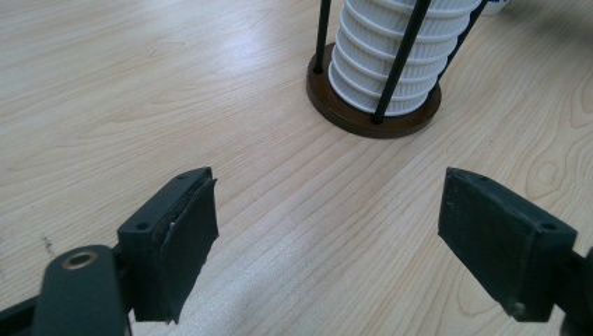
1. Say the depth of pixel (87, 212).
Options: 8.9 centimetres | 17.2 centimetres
17.2 centimetres
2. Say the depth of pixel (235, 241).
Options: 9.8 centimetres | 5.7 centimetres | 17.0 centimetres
17.0 centimetres
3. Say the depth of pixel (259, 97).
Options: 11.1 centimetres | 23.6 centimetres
23.6 centimetres
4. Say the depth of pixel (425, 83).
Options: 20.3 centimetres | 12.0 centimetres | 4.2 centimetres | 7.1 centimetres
20.3 centimetres
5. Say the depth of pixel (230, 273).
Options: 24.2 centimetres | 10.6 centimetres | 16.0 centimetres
16.0 centimetres
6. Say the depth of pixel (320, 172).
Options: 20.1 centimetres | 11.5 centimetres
20.1 centimetres
